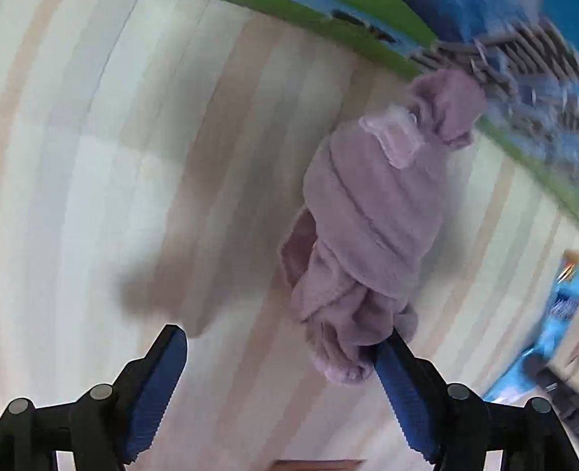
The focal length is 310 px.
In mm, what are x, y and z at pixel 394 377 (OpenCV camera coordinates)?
(33, 44, 88)

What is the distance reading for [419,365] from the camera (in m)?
0.08

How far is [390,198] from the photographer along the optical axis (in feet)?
0.29

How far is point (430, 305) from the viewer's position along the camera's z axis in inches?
5.61

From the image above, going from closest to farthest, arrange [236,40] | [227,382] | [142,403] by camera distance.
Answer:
[142,403], [236,40], [227,382]

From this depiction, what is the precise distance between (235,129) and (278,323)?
0.08 meters

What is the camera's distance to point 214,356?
12.1 centimetres

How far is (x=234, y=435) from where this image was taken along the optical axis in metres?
0.14

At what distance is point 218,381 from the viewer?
125mm

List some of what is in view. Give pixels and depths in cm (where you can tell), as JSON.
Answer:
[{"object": "striped mat", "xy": [21, 153], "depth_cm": 8.1}, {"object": "rolled lilac cloth", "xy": [370, 224], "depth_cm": 9.1}, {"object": "box", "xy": [454, 0]}]

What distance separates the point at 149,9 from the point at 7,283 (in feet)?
0.39

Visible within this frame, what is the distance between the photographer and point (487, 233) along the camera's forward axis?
0.14 metres

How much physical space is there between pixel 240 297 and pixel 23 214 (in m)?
0.09

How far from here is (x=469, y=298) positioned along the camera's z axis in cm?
14.9

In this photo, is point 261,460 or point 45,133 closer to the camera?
point 45,133

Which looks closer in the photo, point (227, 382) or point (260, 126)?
point (260, 126)

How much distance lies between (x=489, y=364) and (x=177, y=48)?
0.828ft

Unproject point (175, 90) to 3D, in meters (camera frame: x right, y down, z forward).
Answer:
(-0.037, -0.048, 0.092)
